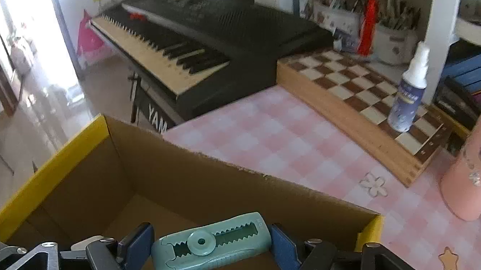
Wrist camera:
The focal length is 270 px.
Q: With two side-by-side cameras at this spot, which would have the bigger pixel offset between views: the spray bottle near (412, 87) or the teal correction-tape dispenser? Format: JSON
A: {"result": "the teal correction-tape dispenser"}
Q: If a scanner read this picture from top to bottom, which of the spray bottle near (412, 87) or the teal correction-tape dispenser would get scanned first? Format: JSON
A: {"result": "the spray bottle"}
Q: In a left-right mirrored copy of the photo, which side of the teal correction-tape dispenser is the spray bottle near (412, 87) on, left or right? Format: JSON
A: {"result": "left"}
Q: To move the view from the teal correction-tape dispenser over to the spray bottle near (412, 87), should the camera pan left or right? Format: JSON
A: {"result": "right"}
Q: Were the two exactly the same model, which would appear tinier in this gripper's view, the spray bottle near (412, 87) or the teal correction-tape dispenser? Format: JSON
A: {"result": "the spray bottle"}
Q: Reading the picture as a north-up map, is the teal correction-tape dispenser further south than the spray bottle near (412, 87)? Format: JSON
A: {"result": "yes"}
